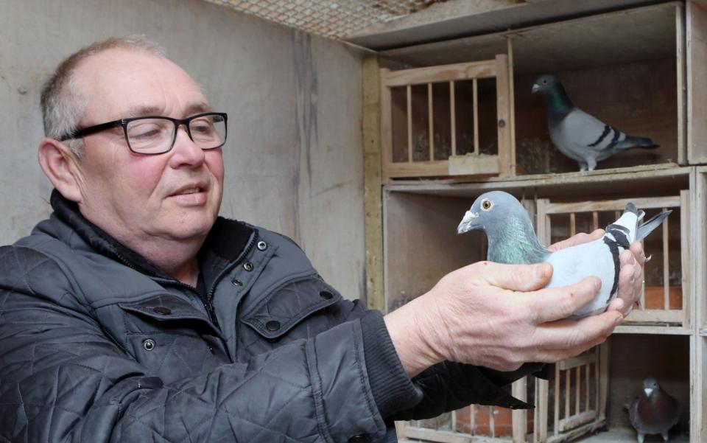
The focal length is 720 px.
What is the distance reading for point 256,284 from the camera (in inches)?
47.1

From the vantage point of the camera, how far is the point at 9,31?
4.39 ft

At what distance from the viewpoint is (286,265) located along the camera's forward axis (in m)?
1.25

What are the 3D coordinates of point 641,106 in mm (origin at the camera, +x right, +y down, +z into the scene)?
(974, -388, 2443)

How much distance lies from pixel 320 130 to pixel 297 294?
941mm

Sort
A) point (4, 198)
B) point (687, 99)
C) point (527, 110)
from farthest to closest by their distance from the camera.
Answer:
point (527, 110) > point (687, 99) > point (4, 198)

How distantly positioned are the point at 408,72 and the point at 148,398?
1566mm

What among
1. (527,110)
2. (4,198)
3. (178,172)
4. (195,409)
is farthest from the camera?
(527,110)

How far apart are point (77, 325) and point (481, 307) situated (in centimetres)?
51

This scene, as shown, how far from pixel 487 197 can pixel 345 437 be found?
40cm

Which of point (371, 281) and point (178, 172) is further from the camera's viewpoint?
point (371, 281)

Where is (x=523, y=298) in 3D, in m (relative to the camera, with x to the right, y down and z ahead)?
(0.18, 0.08, 0.78)

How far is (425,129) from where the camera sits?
2.48 meters

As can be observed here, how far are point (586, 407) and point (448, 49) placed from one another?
1.24 meters

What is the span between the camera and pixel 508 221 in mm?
969

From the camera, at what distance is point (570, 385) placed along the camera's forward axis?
241cm

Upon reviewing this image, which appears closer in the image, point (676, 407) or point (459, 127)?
point (676, 407)

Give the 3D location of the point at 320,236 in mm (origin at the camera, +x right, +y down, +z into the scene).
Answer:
(-93, 44, 2062)

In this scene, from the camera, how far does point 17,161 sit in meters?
1.34

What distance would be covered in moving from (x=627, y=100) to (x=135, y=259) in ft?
6.33

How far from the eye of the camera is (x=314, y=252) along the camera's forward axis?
204cm

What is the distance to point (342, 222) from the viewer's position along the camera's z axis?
2156mm

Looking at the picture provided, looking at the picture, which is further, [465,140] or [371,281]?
[465,140]
